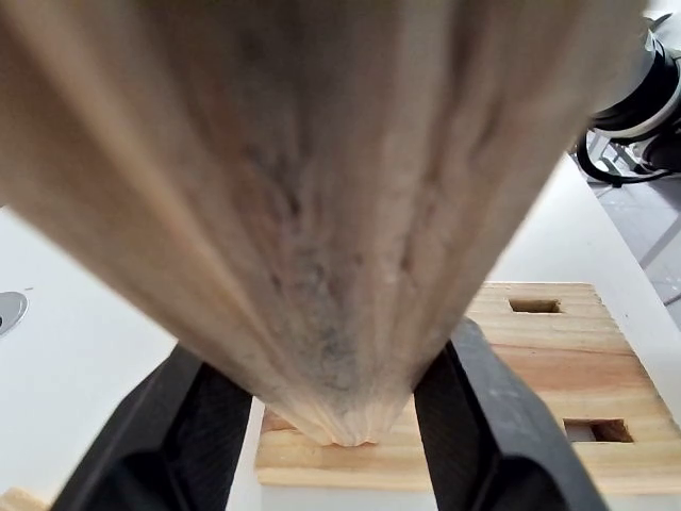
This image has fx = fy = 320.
does the spot at pixel [579, 59] exceed 3 in in distance from the camera
Return a boolean.
false
Say how far the spot at pixel [579, 59] is from the spot at pixel [49, 116]. Measure in inches.
about 2.2 in
Taking 13 in as the threshold, is the spot at pixel [16, 485] beyond it from the camera? Return a boolean.
false
